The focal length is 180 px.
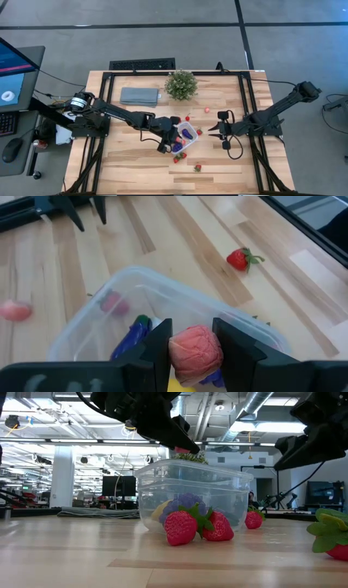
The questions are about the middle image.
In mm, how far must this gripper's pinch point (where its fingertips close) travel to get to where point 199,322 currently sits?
84

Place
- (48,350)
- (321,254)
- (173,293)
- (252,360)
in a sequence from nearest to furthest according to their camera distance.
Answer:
(252,360), (173,293), (48,350), (321,254)

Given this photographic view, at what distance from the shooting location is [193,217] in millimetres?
337

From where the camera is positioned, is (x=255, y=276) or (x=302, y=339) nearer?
(x=302, y=339)

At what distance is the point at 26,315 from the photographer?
10.32 inches

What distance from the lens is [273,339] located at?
135 millimetres

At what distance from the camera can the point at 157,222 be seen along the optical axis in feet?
1.118

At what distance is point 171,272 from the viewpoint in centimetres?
27.9

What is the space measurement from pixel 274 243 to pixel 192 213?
6.34 inches

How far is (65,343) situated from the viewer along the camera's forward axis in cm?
14.9

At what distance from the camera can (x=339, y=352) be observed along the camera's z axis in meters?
0.200

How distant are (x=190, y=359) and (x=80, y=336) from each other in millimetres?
122

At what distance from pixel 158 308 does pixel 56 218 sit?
1.118 feet

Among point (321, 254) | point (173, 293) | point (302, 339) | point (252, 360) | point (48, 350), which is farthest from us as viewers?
point (321, 254)

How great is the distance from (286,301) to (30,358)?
35.4cm

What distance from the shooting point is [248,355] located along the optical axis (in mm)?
62

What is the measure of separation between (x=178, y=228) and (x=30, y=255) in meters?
0.287

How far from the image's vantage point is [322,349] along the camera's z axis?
20.3cm

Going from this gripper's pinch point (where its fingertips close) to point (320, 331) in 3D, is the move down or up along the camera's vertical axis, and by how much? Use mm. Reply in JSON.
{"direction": "down", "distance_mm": 24}

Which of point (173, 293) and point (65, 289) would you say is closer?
point (173, 293)

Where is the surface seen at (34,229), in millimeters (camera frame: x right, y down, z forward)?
(-302, -142, 373)

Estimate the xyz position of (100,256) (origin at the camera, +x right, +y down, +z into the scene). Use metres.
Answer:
(-0.134, -0.070, 0.313)

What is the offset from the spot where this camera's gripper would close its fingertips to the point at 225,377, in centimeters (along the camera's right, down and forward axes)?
(1.4, 2.1, -2.4)

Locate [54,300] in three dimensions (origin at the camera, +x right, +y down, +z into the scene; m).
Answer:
(-0.192, 0.007, 0.277)

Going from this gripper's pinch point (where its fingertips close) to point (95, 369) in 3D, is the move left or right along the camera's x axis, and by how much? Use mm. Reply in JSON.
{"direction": "left", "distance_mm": 26}

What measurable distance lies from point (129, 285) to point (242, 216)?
10.22 inches

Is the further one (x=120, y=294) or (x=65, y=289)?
(x=65, y=289)
